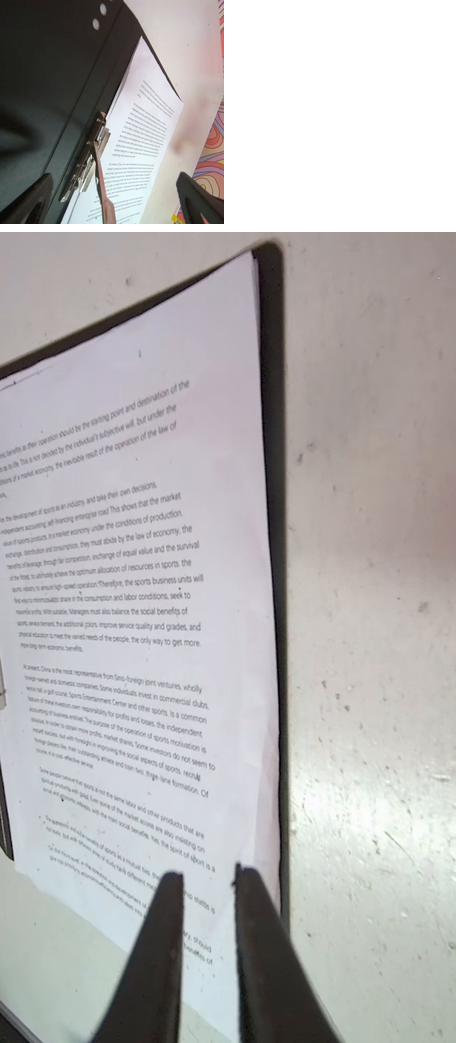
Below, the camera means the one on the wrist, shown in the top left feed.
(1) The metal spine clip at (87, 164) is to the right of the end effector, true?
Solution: Nope
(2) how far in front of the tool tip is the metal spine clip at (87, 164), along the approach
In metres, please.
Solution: 0.041 m
